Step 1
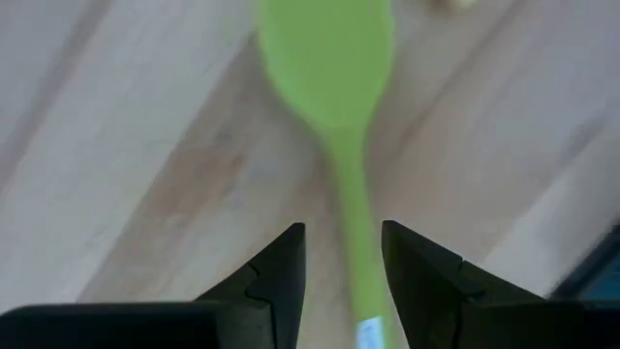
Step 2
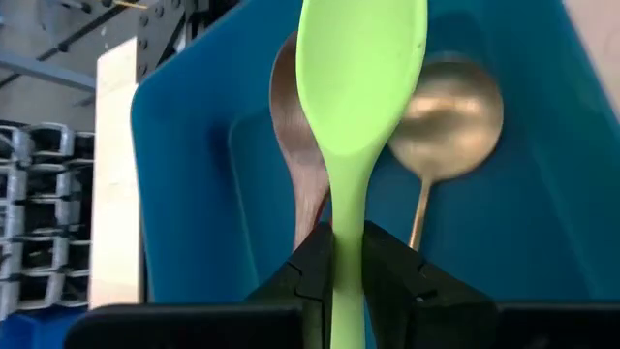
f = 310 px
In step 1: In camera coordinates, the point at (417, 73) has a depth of 0.12 meters.
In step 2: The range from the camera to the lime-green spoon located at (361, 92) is 0.09 meters.
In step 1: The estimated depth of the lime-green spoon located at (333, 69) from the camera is 0.10 meters.
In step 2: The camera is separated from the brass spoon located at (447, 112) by 0.14 meters.
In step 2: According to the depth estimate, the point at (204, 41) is 0.16 meters from the camera.
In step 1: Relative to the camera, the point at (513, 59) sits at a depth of 0.12 meters.
